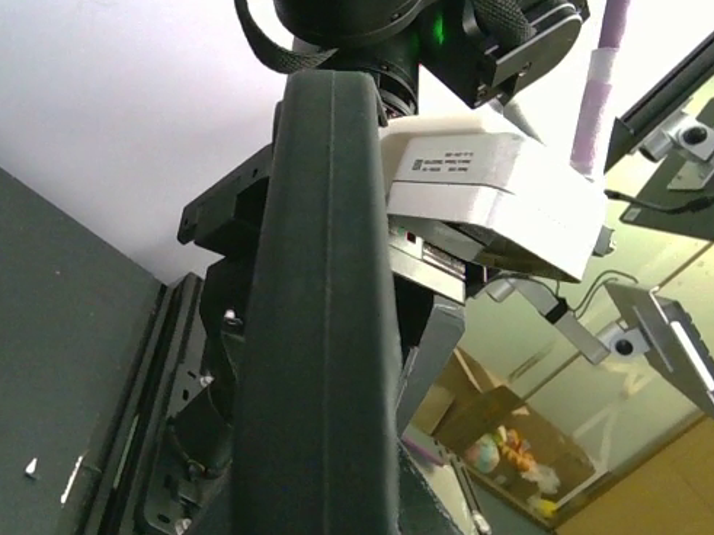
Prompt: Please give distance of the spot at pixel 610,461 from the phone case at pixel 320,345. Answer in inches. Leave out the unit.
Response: 154.9

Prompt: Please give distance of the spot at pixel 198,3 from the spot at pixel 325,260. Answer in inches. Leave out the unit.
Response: 25.8

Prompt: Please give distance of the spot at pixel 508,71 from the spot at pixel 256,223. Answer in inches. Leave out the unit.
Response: 5.2

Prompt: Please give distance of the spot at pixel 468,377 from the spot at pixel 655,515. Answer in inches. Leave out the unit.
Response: 49.9

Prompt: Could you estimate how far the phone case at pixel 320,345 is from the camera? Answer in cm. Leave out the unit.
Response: 6.3

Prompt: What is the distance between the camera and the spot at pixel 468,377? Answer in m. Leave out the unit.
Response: 3.122

